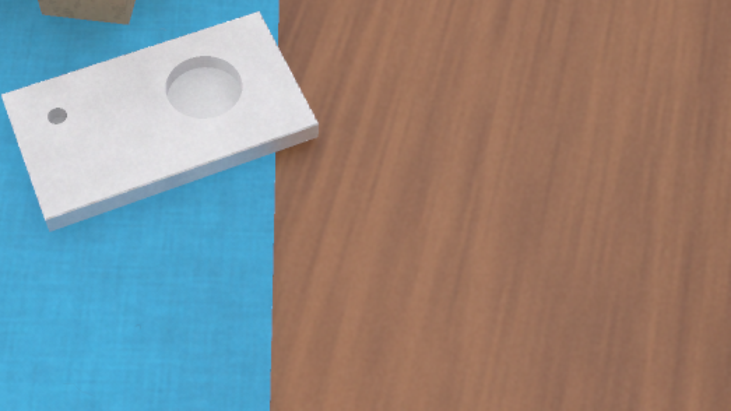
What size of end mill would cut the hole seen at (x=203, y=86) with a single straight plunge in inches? 1 inch.
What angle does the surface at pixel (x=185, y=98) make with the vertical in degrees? 90 degrees.
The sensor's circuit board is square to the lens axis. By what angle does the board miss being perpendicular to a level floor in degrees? 60 degrees.
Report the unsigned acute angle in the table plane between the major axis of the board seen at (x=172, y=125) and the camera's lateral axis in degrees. 25 degrees.
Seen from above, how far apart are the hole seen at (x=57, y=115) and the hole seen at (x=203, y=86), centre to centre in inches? 2 inches.
